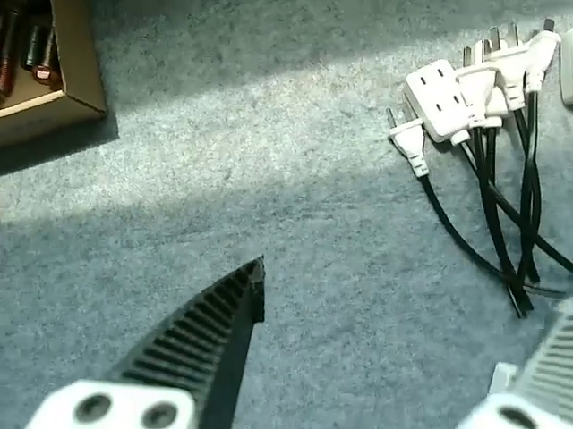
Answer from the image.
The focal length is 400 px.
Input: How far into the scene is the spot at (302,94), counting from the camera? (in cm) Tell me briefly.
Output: In this image, the depth of the spot at (302,94) is roughly 29.5 cm.
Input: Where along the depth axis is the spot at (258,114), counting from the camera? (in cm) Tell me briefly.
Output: The camera sees the spot at (258,114) at a depth of 30.0 cm.
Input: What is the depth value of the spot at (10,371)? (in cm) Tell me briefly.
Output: The z-distance from the camera to the spot at (10,371) is 32.7 cm.
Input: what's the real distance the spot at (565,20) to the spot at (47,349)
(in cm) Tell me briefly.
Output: The estimated distance from the spot at (47,349) to the spot at (565,20) is 44.9 cm.
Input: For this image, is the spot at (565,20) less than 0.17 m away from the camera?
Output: nope
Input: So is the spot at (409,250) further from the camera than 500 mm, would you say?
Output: nope
